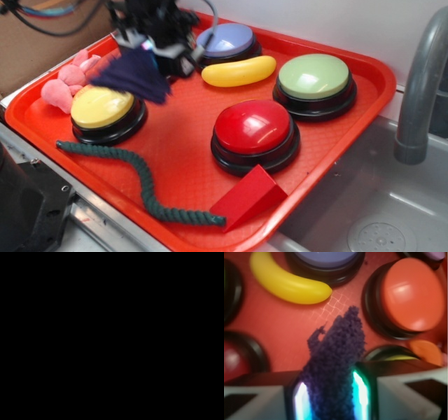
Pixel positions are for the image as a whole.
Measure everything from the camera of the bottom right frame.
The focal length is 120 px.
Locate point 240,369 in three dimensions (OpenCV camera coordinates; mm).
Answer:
(-82, 29, 99)

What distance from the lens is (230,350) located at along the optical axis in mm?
97

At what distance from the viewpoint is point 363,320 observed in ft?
0.418

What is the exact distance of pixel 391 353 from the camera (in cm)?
11.0

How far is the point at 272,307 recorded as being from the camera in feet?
0.396

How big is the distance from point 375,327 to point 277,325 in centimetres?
10.5

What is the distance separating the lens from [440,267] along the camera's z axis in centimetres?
13.5

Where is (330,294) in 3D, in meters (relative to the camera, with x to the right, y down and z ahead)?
(0.000, -0.044, 0.118)

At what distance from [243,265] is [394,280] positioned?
15.9 cm

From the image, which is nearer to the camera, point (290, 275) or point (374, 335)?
point (290, 275)

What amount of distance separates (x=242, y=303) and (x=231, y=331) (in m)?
0.033

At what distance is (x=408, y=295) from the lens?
0.099 m

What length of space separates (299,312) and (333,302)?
0.038 metres

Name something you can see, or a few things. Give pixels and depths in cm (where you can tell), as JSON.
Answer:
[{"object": "orange button", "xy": [407, 295], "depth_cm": 9.9}, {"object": "rag", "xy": [334, 360]}]

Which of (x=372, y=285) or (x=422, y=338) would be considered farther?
(x=422, y=338)

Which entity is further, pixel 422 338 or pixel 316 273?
pixel 422 338

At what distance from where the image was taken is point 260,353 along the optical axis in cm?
11.4

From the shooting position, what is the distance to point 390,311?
100 mm
